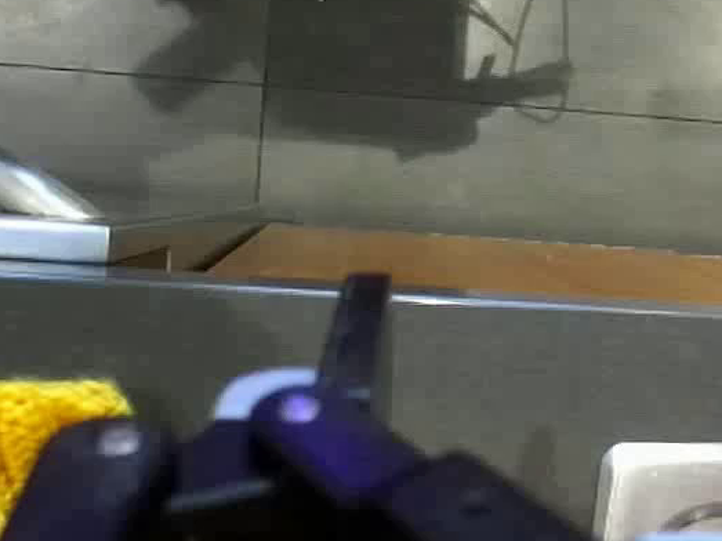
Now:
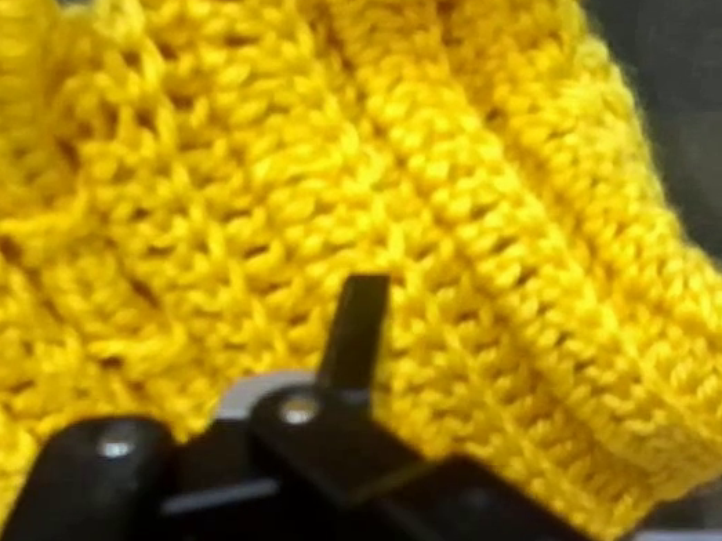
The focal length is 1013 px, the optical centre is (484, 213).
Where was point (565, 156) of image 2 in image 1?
hidden
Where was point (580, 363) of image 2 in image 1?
out of view
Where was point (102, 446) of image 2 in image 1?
on the gripper
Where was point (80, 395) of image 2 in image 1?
out of view
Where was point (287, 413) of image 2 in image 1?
on the gripper
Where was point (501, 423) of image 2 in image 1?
out of view
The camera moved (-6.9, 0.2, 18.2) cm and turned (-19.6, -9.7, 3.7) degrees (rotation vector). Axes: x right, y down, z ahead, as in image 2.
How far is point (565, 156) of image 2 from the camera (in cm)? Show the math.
Same point in image 1: hidden, so can't triangulate
Depth ≈ 18.1 cm
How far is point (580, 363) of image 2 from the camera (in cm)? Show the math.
Same point in image 1: out of view, so can't triangulate
Depth ≈ 18.0 cm
